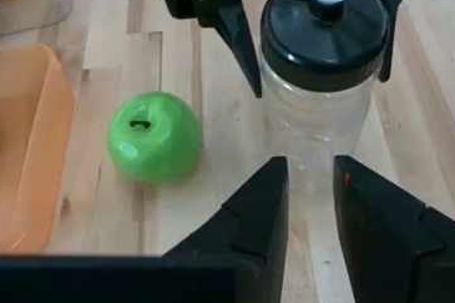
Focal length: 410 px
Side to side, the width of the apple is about 8 cm.
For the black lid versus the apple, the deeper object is the apple.
